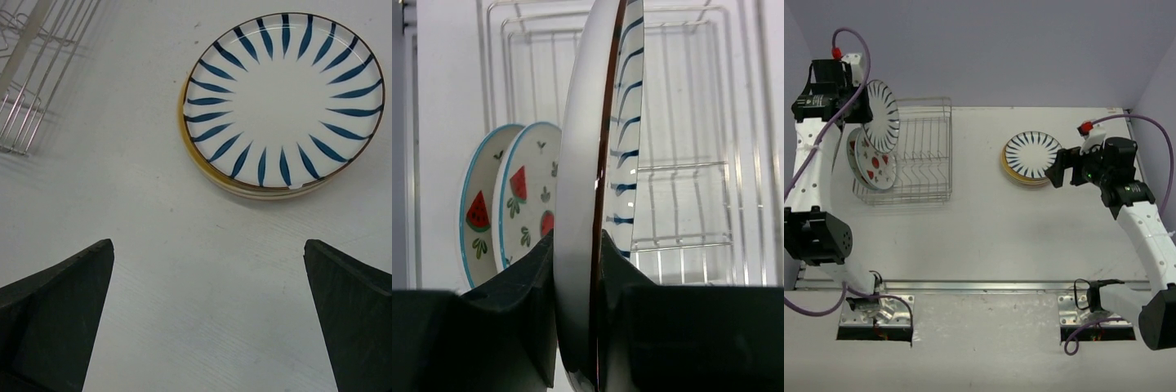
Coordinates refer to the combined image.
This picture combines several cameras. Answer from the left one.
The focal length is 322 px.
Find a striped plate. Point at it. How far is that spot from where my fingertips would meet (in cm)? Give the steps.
Where the fingertips would meet: at (207, 248), depth ≈ 14.9 cm
Striped plate: at (282, 99), depth ≈ 34.2 cm
Ahead = object depth - fingertip depth = 34.2 - 14.9 = 19.3 cm
Right of the fingertips ≈ 7.8 cm
Down from the fingertips ≈ -12.8 cm
Total distance = sqrt(ahead^2 + right^2 + down^2) = sqrt(19.3^2 + 7.8^2 + (-12.8)^2) = 24.4 cm
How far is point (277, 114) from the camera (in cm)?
33.9
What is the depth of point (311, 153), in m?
0.319
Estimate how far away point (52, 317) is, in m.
0.093
